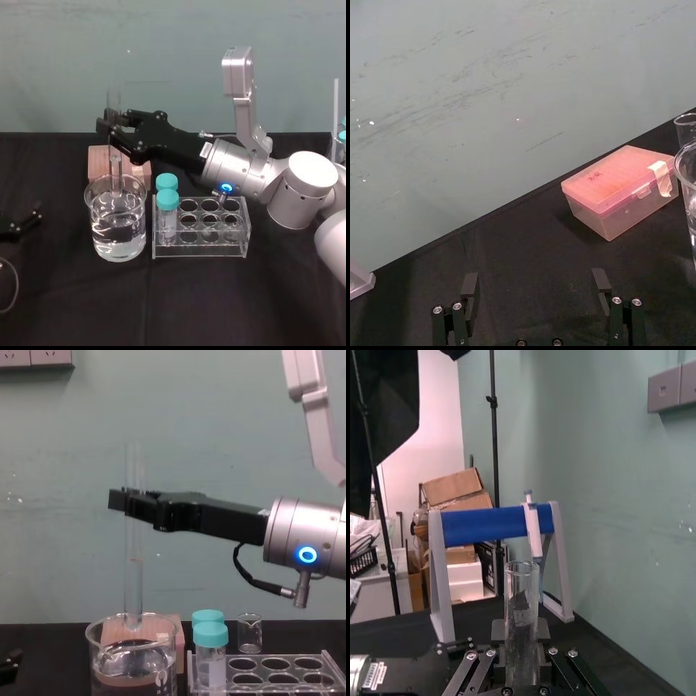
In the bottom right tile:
Input: the test tube @ (522, 617) further than 0.1 metres from cam
(yes/no)
Output: yes
Input: Verify: the spot at (575, 372) has smaller depth from the camera than the spot at (428, 406). (yes/no)
Output: yes
Input: Pick the nearer of the spot at (488, 487) and the spot at (418, 472).
Output: the spot at (488, 487)
Input: Need depth of the spot at (553, 469) from the camera.
Output: about 1.25 metres
Input: How far does the spot at (414, 542) lie from the point of view of this shot?
Output: about 2.45 metres
